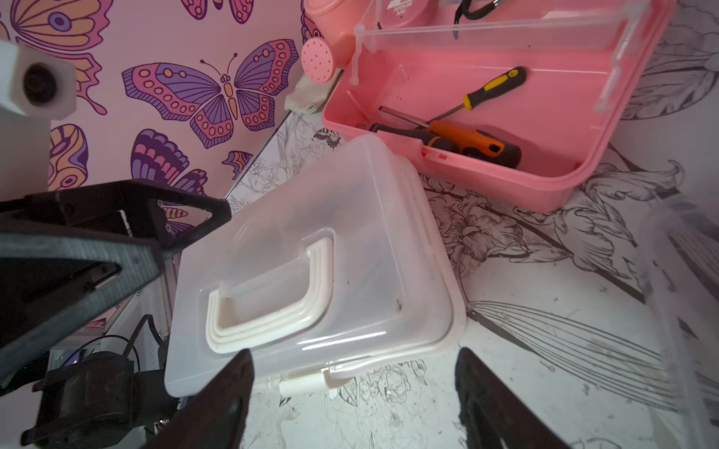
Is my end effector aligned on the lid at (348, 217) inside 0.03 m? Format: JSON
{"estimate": true}

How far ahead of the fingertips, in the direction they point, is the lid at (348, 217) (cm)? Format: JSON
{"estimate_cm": 9.9}

